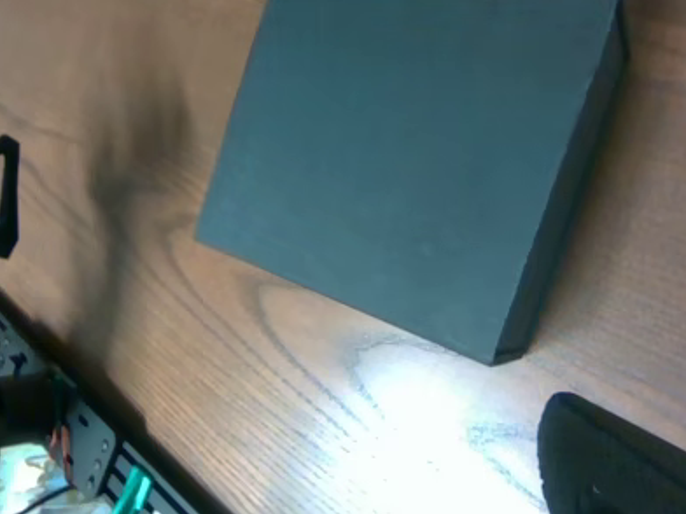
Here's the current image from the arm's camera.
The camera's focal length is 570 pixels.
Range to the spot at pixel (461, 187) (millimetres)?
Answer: Estimated at 291mm.
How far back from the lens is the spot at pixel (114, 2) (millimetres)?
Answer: It's roughly 554mm from the lens.
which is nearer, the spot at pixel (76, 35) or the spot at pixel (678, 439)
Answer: The spot at pixel (678, 439) sits closer.
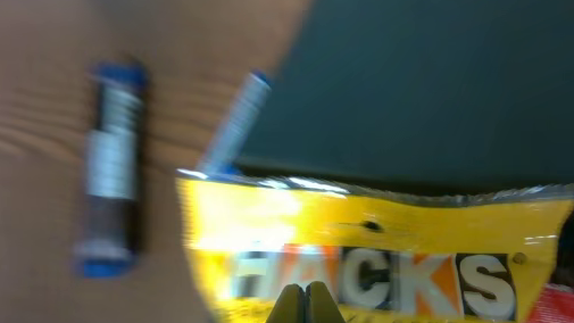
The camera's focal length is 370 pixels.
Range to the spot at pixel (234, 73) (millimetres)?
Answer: Estimated at 249mm.
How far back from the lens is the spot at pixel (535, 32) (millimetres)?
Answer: It's roughly 184mm from the lens.
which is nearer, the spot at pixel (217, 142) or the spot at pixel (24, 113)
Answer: The spot at pixel (217, 142) sits closer.
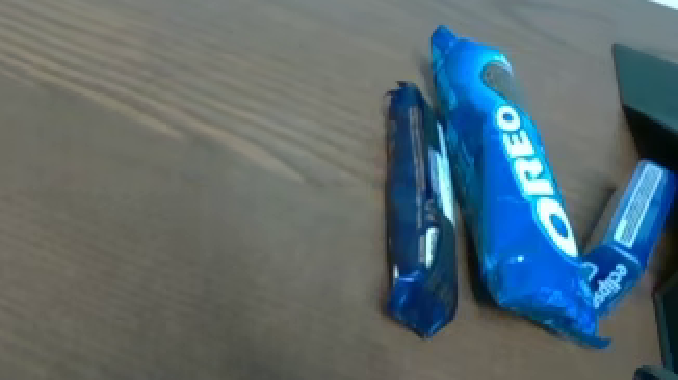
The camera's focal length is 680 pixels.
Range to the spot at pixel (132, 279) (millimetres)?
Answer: Estimated at 264mm.
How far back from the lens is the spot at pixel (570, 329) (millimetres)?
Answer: It's roughly 280mm from the lens.
